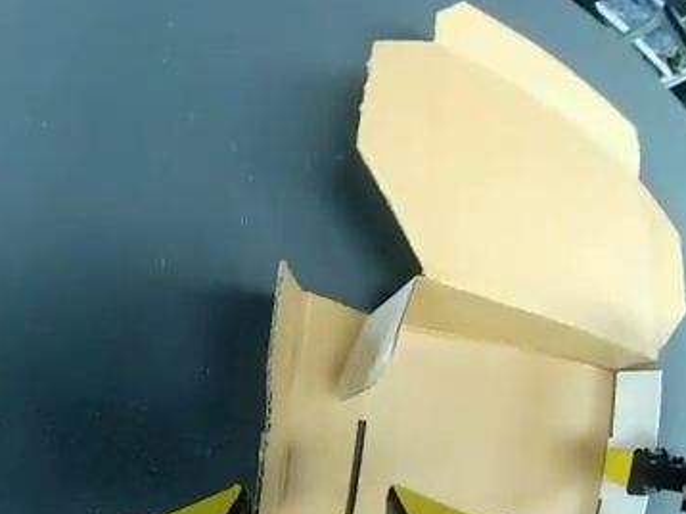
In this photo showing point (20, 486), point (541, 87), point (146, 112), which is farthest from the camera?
point (541, 87)

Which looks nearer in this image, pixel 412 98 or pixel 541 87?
pixel 412 98

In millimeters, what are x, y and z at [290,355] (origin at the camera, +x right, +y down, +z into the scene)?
(-20, 38, 151)

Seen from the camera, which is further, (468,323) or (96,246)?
(468,323)

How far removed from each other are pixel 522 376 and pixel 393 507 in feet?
0.412

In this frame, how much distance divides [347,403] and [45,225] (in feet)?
0.511

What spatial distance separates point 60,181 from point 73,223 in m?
0.024

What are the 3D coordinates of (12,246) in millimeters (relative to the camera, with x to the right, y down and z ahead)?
(-143, -14, 134)

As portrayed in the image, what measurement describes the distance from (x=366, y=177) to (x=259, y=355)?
0.099 m

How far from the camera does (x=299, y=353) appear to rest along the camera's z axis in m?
0.161

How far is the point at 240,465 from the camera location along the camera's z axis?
14.2 centimetres

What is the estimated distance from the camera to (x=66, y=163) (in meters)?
0.151

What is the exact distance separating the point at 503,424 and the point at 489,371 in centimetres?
3.0

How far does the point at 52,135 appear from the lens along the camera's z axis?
152mm

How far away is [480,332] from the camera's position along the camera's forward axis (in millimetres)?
183

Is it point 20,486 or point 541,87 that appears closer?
point 20,486

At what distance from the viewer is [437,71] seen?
7.01 inches

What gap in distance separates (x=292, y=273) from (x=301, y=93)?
0.099 meters

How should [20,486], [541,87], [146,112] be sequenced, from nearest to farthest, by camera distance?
1. [20,486]
2. [146,112]
3. [541,87]

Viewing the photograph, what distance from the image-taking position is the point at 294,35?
0.686 feet

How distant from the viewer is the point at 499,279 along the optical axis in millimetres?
157

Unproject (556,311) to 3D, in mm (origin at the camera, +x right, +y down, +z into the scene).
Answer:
(99, 20, 166)

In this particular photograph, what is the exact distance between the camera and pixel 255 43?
0.200m
